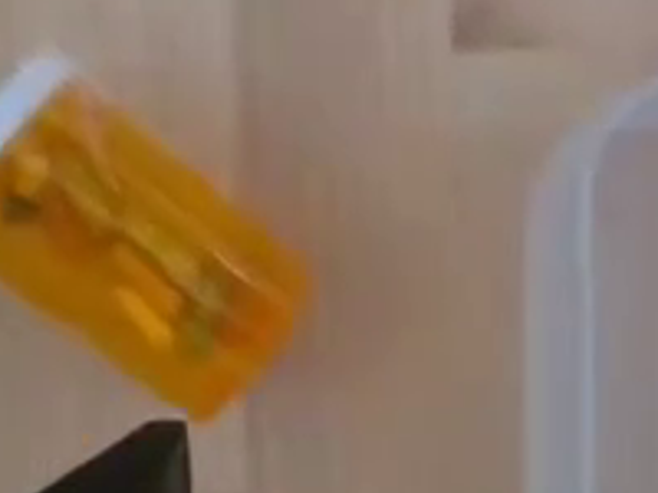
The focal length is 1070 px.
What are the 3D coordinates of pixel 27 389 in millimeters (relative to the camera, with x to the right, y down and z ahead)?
(-65, 31, 228)

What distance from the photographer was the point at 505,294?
9.10 inches

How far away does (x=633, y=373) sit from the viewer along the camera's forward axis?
23.4 cm

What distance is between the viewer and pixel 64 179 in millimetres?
189

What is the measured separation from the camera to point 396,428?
0.232 m

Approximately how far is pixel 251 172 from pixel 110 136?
0.038 m

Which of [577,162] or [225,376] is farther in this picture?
[577,162]

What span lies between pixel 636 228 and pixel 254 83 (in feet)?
0.292

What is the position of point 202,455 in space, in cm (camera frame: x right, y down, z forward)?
(-2.8, 4.6, 23.0)

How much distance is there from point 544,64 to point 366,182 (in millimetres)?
46

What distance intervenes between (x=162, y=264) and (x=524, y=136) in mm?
84

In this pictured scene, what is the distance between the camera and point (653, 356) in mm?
233

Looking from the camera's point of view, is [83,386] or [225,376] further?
[83,386]

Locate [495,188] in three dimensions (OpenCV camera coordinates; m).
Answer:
(0.036, -0.012, 0.230)

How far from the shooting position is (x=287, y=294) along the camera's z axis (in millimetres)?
210

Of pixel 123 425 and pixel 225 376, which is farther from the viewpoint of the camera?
pixel 123 425

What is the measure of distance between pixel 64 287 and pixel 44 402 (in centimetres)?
4.6

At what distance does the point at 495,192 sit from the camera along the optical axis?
23.0 cm

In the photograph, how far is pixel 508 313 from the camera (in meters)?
0.231

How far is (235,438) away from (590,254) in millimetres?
88

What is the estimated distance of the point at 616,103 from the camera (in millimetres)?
230
